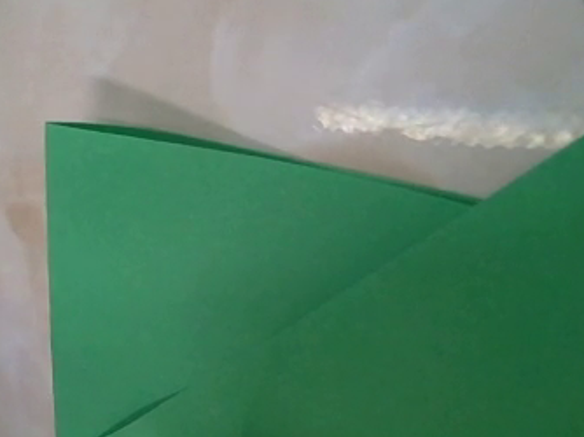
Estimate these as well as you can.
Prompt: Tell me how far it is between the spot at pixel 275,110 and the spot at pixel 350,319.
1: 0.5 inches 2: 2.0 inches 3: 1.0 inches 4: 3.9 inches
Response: 3

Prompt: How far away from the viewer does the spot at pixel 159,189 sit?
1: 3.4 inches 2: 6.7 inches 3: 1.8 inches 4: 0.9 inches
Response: 1

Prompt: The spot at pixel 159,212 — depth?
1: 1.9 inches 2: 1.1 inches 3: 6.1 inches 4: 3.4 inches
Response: 4

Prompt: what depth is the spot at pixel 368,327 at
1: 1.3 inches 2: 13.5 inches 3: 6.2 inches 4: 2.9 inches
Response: 4

